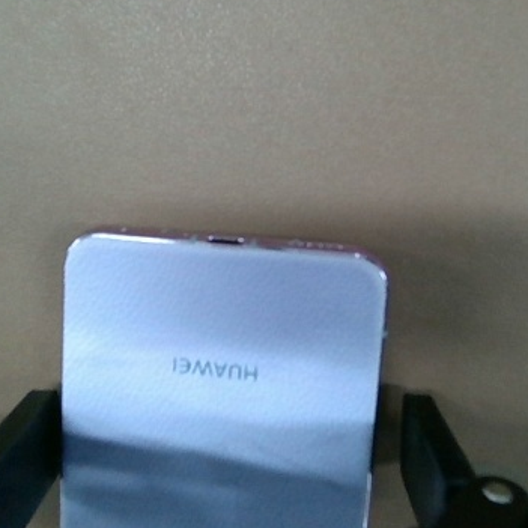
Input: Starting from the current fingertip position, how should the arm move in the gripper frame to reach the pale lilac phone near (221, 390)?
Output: 0.002 m to the left, 0.019 m up and 0.028 m back
